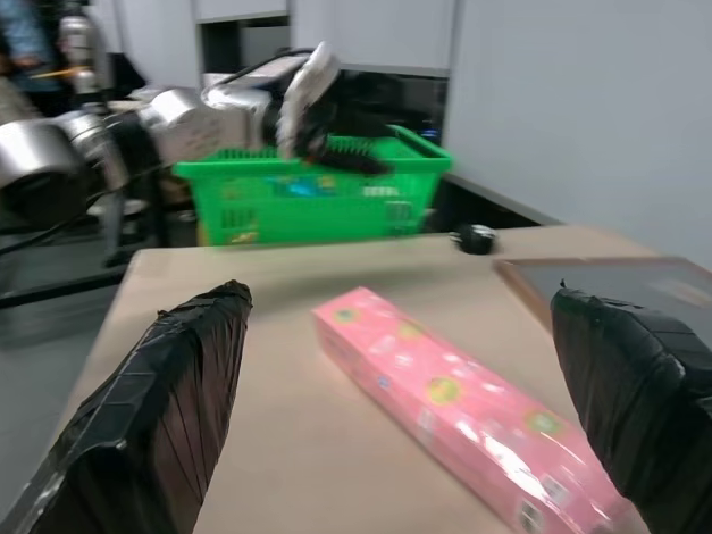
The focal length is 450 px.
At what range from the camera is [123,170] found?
1.163 ft

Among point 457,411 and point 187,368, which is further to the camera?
point 457,411

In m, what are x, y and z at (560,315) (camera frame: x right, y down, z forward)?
(0.044, 0.010, 0.095)

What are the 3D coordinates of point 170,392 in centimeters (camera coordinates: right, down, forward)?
(-2.6, 1.8, 6.2)

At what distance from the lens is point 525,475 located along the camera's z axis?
0.245m

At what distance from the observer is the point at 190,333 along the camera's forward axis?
73 millimetres

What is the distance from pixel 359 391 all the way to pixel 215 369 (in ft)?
0.947

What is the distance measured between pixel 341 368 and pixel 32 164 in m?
0.270

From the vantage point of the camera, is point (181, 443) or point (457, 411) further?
point (457, 411)

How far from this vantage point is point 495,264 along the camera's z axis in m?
0.581

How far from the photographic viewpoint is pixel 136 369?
0.064 meters

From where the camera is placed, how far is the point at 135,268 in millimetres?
532

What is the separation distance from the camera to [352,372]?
0.358 metres

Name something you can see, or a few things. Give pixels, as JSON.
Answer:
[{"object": "green basket", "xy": [308, 197]}]

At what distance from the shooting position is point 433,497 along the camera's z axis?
0.271 metres

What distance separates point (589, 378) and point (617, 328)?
0.042ft

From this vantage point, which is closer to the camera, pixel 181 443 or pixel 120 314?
pixel 181 443

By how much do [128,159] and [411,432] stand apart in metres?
0.301
